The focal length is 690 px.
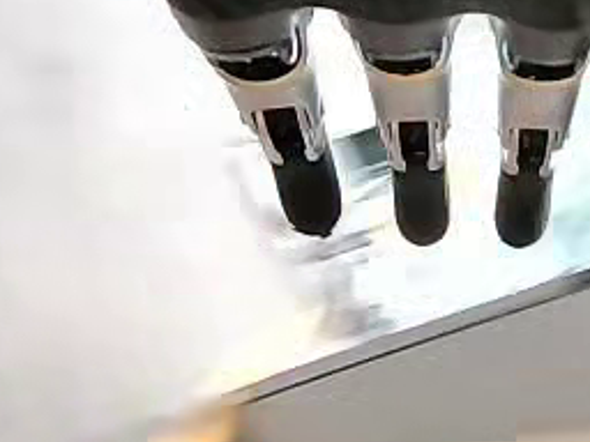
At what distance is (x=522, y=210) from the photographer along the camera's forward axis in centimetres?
16.7

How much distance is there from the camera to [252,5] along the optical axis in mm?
92

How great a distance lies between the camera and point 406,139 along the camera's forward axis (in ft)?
0.521

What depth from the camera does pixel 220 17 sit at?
97 millimetres

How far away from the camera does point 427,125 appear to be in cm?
15.3

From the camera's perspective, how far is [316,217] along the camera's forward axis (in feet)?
0.585

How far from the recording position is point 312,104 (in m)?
0.149

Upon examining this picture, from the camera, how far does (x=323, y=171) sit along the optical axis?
167mm

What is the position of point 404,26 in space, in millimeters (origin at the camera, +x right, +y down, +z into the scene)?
(14, -24, 92)

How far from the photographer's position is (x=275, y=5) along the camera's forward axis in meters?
0.091
